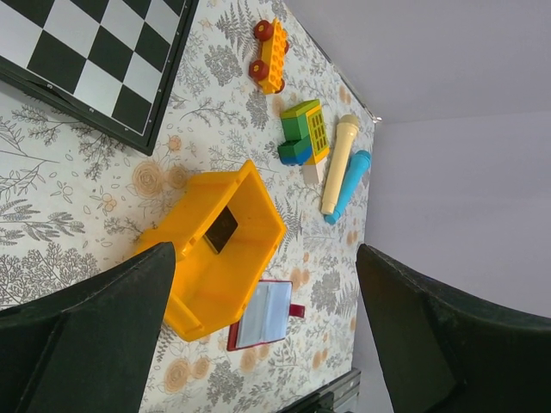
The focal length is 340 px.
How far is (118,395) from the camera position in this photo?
9.5 centimetres

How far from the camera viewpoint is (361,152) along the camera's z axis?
83.2 cm

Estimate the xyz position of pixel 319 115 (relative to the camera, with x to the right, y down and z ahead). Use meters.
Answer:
(0.094, -0.174, 0.625)

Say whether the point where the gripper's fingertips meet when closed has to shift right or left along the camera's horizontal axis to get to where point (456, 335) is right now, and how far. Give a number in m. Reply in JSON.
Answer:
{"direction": "right", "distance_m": 0.042}

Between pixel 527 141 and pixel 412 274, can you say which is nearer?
pixel 412 274

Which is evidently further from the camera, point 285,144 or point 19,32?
point 285,144

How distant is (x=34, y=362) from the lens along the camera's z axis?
0.060 meters

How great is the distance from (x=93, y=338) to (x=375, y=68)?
81.9 cm

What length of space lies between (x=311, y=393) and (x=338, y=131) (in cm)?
57.2

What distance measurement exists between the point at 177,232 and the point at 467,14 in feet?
1.972

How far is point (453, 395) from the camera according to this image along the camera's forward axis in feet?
0.241

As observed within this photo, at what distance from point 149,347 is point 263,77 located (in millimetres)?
453

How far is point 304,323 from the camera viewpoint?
675 millimetres

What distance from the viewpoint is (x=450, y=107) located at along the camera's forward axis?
89.3cm

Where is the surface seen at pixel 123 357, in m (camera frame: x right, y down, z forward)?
(-0.042, 0.043, 0.098)

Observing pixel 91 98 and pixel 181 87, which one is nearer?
pixel 91 98

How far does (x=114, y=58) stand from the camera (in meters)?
0.305

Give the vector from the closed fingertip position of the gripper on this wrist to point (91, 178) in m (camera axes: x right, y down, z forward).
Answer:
(-0.164, -0.047, 0.163)

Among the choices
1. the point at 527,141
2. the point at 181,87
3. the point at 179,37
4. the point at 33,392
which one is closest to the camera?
the point at 33,392

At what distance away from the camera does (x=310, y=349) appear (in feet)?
2.300

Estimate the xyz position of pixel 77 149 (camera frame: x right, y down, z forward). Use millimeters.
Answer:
(-172, -54, 300)

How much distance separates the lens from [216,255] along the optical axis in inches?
17.75

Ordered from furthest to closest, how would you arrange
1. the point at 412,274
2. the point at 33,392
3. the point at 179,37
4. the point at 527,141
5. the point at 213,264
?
the point at 527,141 → the point at 213,264 → the point at 179,37 → the point at 412,274 → the point at 33,392

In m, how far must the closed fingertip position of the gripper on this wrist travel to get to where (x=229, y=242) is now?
0.322

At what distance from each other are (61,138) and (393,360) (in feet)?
1.004

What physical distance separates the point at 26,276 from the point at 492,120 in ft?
3.448

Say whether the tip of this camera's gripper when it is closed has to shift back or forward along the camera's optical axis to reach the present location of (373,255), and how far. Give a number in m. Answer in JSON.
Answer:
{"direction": "back", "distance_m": 0.022}
